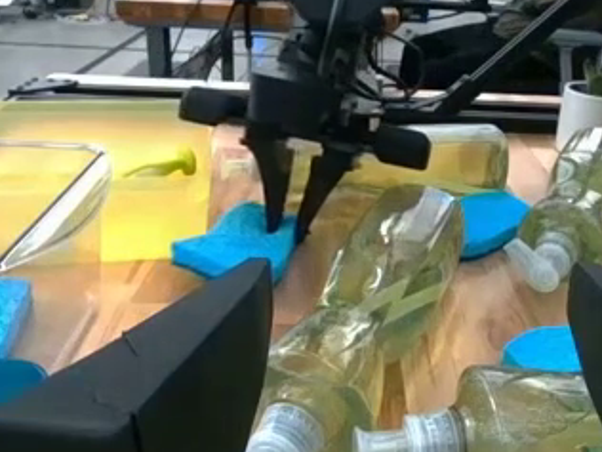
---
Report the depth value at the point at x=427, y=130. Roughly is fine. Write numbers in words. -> sixty centimetres
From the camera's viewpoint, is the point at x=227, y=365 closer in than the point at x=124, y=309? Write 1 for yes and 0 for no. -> 1
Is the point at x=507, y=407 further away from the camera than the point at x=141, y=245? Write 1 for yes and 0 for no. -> 0
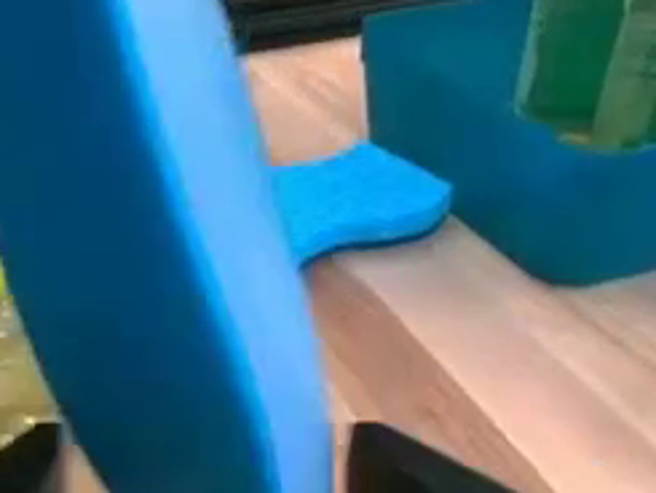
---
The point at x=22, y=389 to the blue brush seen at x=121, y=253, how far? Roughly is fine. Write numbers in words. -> twenty-four centimetres
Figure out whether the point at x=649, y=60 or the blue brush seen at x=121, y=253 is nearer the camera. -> the blue brush seen at x=121, y=253
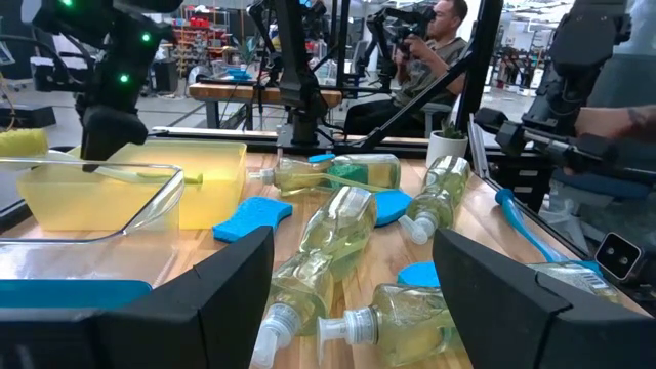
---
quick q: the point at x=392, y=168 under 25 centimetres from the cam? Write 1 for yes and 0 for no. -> 0
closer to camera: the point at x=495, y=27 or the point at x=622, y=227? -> the point at x=495, y=27
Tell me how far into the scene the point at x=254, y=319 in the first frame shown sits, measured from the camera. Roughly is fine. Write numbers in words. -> nine centimetres
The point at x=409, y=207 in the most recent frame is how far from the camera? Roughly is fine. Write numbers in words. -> forty-eight centimetres
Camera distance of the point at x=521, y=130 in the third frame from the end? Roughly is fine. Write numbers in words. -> eighty centimetres
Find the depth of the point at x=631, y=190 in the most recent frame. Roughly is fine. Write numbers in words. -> two hundred one centimetres
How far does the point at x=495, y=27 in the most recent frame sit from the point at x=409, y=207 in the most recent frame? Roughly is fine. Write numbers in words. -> forty-eight centimetres
